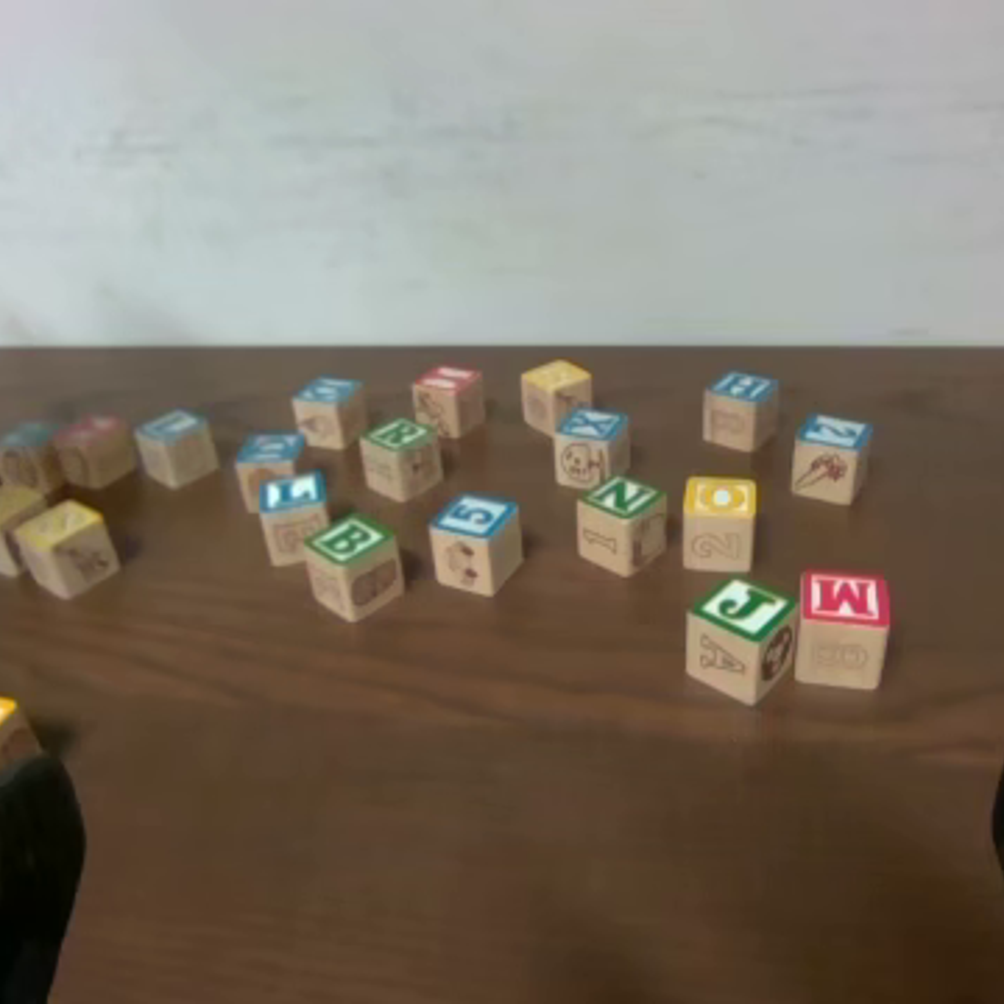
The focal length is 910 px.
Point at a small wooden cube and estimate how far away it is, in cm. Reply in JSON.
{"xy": [740, 617], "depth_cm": 32.4}
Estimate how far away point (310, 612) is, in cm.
39.6
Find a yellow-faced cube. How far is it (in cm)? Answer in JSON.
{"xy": [723, 497], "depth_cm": 39.3}
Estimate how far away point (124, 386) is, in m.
0.628
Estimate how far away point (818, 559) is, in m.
0.401
